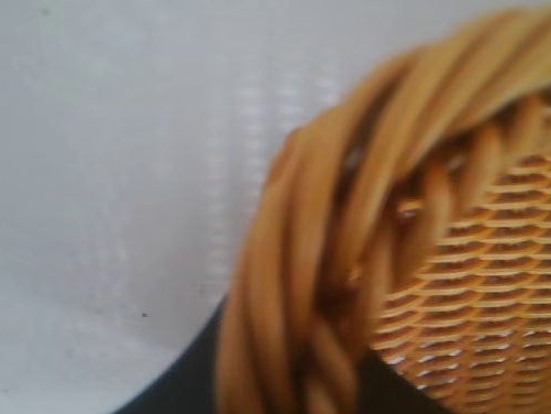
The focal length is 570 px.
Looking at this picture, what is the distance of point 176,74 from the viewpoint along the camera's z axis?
0.533 ft

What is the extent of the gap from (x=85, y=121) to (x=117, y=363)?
0.08 m

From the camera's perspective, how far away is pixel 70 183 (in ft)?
0.54

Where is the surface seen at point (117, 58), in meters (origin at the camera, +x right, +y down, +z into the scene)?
(-0.043, -0.040, 0.156)

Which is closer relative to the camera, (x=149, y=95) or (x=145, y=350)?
(x=149, y=95)

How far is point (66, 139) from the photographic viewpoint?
0.522 ft

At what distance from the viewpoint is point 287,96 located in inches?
6.91

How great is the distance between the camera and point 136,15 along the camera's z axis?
15.4 cm

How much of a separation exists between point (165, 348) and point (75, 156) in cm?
7.2

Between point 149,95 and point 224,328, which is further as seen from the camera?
point 149,95

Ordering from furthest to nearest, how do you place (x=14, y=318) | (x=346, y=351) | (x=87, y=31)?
(x=14, y=318), (x=87, y=31), (x=346, y=351)

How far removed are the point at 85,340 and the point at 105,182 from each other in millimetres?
53

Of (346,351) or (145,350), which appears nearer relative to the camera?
(346,351)

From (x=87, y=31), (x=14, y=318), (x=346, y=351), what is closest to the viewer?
(x=346, y=351)

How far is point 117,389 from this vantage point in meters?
0.19

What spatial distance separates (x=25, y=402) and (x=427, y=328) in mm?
131

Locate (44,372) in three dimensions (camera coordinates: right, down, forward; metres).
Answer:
(-0.073, 0.052, 0.181)

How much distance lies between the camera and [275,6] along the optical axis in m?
0.16

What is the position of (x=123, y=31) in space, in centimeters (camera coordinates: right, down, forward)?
(-4.1, -4.7, 15.4)

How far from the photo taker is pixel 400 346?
0.18m

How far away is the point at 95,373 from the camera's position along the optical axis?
187 millimetres

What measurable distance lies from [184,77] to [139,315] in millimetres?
77
